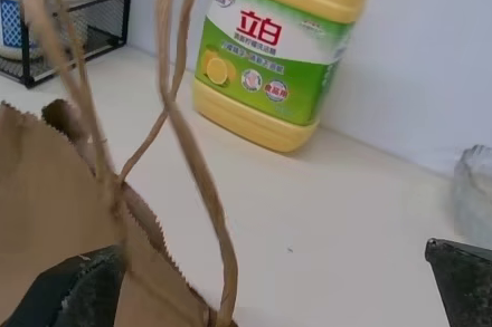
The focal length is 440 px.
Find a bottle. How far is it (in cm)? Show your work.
Location: (285, 6)
Edge pixels: (210, 7), (341, 55)
Size in the image = sqrt((341 - 210)**2 + (55 - 7)**2) = 140 px
Physical size ~ 13.6 cm
Depth = focal length * physical size / size in the image = 440 * 13.6 / 140 = 42.7 cm
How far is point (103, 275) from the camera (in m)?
0.088
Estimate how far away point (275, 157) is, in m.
0.475
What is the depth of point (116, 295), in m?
0.097
